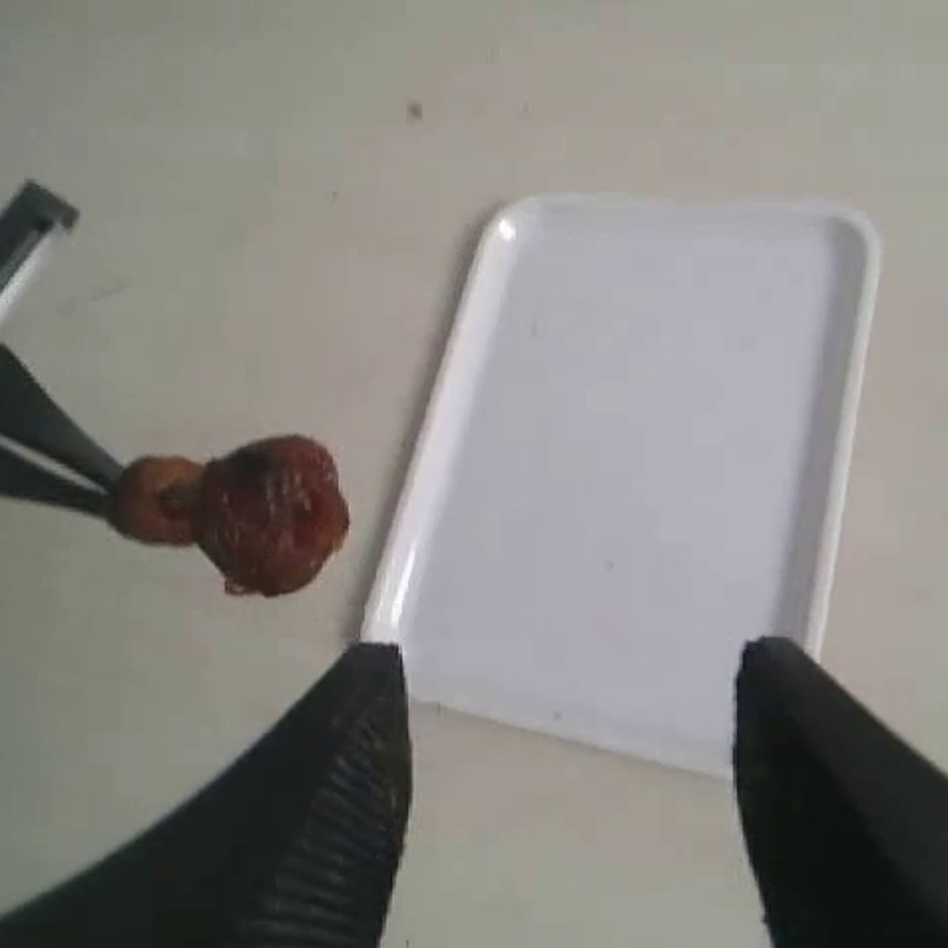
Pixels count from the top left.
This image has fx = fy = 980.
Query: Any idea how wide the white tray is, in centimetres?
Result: 19.7
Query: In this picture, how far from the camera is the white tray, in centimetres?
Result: 43.5
